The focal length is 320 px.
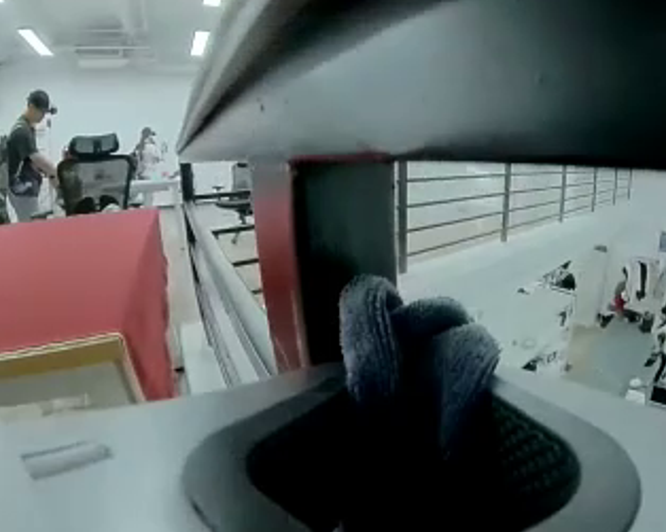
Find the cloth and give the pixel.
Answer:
[404, 355]

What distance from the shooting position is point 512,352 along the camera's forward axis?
10.182 feet

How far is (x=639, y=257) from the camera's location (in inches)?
173.90

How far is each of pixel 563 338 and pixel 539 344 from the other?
76.3 centimetres

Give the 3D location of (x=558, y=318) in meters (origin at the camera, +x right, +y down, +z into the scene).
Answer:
(2.965, 0.824, 3.623)

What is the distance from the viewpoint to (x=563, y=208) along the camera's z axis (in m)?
3.018

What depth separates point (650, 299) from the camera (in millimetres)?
4269

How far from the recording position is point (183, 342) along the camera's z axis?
1.537m

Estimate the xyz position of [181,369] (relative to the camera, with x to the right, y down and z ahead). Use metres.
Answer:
(-0.686, 0.467, 1.445)

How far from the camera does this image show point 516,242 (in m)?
2.525

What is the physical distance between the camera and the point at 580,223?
3.108 metres

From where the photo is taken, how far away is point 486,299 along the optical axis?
2.282 m
